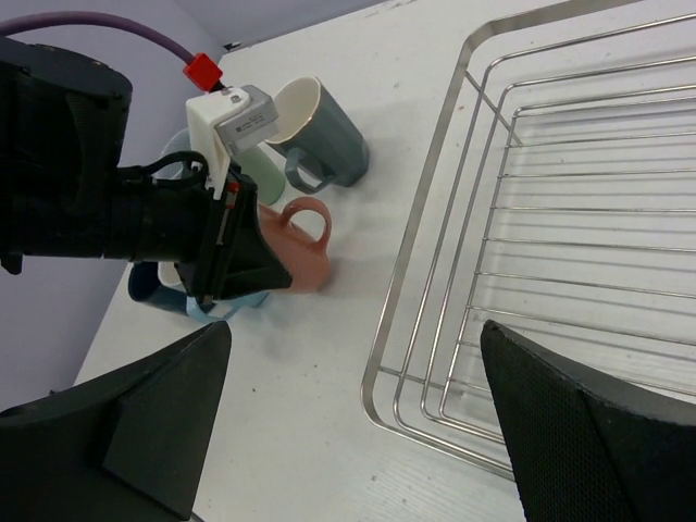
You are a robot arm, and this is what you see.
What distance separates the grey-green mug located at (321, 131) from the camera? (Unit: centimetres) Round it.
42cm.
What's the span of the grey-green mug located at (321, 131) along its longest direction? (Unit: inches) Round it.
5in.
